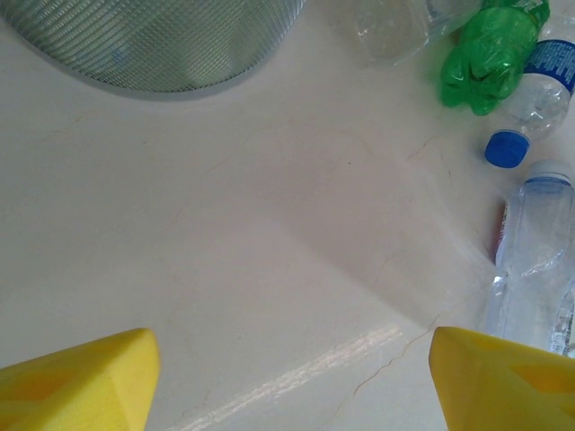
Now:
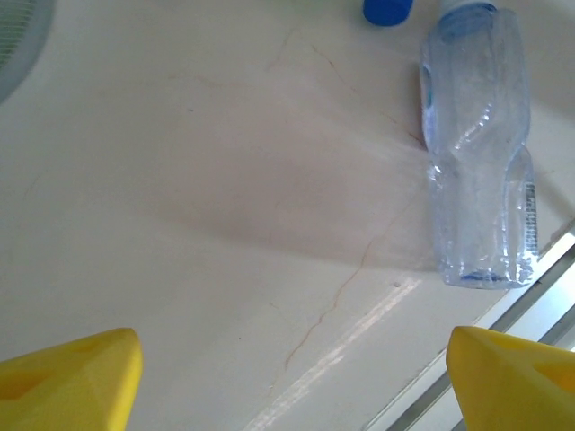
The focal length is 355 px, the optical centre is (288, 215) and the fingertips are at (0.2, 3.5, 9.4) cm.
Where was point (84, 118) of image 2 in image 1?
[271, 133]
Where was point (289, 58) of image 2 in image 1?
[424, 157]
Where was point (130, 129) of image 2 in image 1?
[302, 158]
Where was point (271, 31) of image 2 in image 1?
[418, 132]
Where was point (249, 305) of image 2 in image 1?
[343, 331]
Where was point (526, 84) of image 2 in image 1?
out of view
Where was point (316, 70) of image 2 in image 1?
[439, 173]
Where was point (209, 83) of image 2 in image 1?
[367, 149]
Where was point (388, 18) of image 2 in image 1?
[503, 162]
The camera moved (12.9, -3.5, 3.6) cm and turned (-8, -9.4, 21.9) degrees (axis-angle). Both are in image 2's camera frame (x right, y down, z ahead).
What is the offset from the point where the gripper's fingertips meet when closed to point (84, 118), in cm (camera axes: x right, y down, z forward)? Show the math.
Same point in image 1: (271, 133)
Lens distortion: small
With the camera's turn undone = (271, 133) rotated by (8, 9.4, -21.9) degrees = (288, 82)
Shift in x = 288 − 84 = 204 px
Pixels from centre = 288 − 288 = 0 px
Depth = (focal length × move right − pixels from centre × move ahead) ÷ shift = (355 × 12.9 − 0 × 3.6) ÷ 204 = (4579.5 − 0) ÷ 204 = 4579.5 ÷ 204 = 22.4 cm
Right of the camera ≈ -13.0 cm
Down from the camera ≈ -6.2 cm
From the fingertips = (right, down, depth) − fingertips = (-13.0, -6.2, 22.4) − (0.2, 3.5, 9.4) = (-13.2, -9.7, 13.0) cm
Would closing now pinch that exact spot? no
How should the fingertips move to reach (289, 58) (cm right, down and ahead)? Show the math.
Same point in image 1: (424, 157)
Lens distortion: small
With the camera's turn undone = (424, 157) rotated by (8, 9.4, -21.9) degrees = (456, 34)
Shift in x = 456 − 289 = 167 px
Pixels from centre = 456 − 288 = 168 px
Depth = (focal length × move right − pixels from centre × move ahead) ÷ shift = (355 × 12.9 − 168 × 3.6) ÷ 167 = (4579.5 − 604.8) ÷ 167 = 3974.7 ÷ 167 = 23.8 cm
Right of the camera = (x − centre x) × depth ÷ focal length = (289 − 288) × 23.8 ÷ 355 = 0.1 cm
Down from the camera = (y − centre y) × depth ÷ focal length = (58 − 215) × 23.8 ÷ 355 = -10.5 cm
From the fingertips = (right, down, depth) − fingertips = (0.1, -10.5, 23.8) − (0.2, 3.5, 9.4) = (-0.1, -14.0, 14.4) cm
Would closing now pinch that exact spot? no
